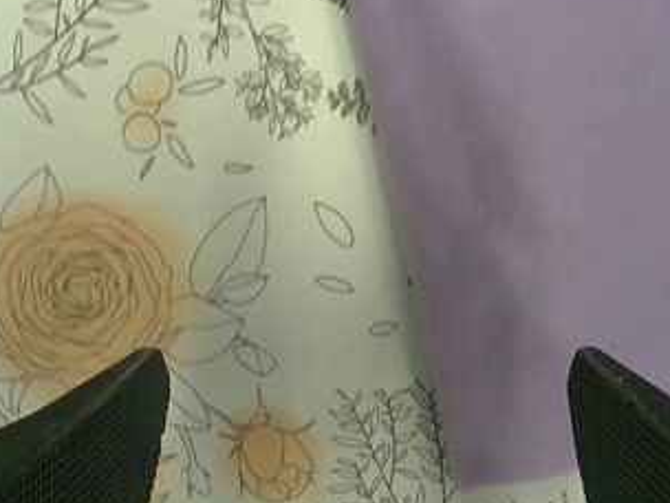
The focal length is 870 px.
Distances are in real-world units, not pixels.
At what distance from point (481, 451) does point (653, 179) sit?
76mm

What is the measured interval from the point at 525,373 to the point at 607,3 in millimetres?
87

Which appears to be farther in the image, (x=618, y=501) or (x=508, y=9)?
(x=508, y=9)

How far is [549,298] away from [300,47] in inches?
3.18

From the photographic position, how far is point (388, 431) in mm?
200

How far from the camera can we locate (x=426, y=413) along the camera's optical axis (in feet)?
0.658

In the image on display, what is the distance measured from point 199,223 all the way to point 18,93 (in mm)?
46

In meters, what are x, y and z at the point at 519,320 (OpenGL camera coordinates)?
(0.043, -0.016, -0.201)

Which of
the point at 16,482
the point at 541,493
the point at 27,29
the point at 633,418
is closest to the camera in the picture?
the point at 16,482

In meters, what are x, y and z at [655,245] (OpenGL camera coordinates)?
(0.076, 0.001, -0.202)

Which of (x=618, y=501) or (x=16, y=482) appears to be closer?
(x=16, y=482)

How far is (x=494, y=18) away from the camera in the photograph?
0.193 metres

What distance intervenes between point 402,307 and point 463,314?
0.015 metres

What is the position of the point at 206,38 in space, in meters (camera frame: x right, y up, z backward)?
(-0.027, 0.045, -0.187)

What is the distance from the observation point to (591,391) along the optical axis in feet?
0.443

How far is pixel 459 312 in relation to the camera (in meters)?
0.199

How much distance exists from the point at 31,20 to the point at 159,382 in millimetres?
85

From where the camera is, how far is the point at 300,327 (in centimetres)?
19.5

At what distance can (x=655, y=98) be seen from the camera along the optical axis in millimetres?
199

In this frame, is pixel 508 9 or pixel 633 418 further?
pixel 508 9

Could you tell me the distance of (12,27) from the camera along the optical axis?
0.182 meters

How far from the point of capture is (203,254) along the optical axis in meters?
0.191

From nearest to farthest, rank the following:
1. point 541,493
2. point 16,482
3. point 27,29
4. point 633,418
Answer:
point 16,482, point 633,418, point 27,29, point 541,493
